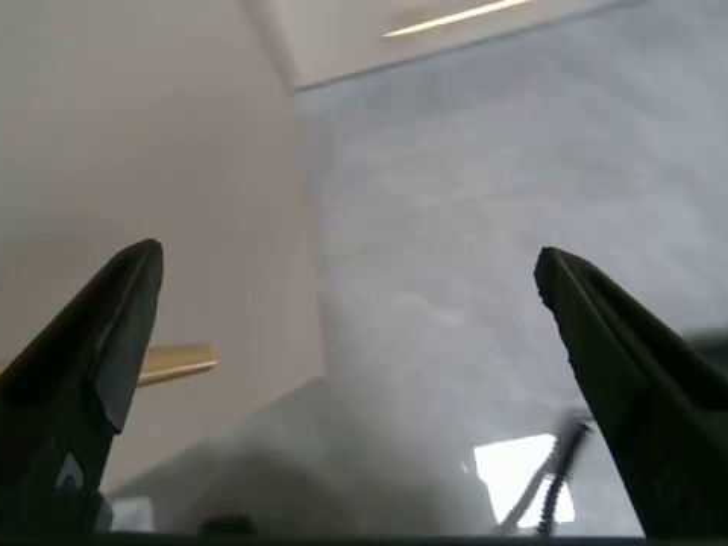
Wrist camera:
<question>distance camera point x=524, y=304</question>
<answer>That's 74.0 centimetres.</answer>
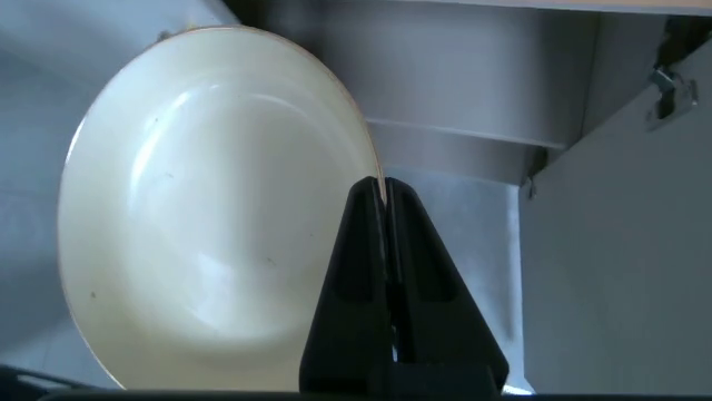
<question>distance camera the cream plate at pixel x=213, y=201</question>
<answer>That's 16.7 centimetres.</answer>
